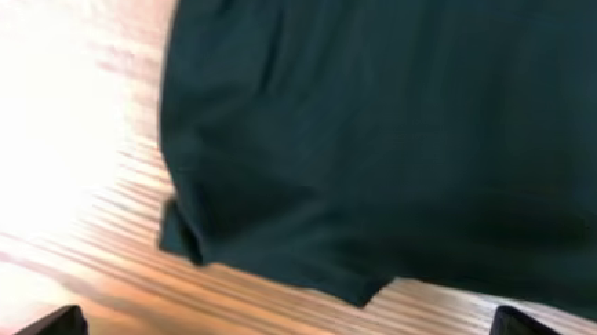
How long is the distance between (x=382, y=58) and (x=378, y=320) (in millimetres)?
191

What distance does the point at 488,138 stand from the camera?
26.4cm

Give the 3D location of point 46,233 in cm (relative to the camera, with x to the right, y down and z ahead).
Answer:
(-16.4, 4.3, 28.7)

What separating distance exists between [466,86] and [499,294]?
0.16m

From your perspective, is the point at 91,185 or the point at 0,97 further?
the point at 91,185

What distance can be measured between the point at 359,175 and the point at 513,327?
18.8 centimetres

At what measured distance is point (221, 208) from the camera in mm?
280

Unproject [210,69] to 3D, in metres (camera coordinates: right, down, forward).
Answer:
(-0.048, -0.053, 0.242)

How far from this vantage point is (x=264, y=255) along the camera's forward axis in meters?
0.30

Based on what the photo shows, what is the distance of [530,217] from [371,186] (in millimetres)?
107

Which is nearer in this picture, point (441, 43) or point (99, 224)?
point (441, 43)

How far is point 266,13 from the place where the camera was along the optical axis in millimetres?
230

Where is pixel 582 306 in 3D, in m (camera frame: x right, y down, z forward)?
(0.205, 0.101, 0.323)

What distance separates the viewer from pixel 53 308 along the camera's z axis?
1.035ft

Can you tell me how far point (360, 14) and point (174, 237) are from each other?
0.18 meters

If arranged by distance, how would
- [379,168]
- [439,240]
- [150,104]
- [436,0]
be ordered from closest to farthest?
[436,0]
[150,104]
[379,168]
[439,240]

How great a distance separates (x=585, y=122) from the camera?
10.25 inches

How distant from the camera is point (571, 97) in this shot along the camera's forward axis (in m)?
0.25

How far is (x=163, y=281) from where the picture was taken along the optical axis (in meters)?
0.31

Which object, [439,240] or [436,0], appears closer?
[436,0]

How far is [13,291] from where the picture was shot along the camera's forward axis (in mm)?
308

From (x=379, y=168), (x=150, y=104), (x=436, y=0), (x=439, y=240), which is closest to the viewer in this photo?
(x=436, y=0)

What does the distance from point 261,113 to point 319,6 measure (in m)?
0.07
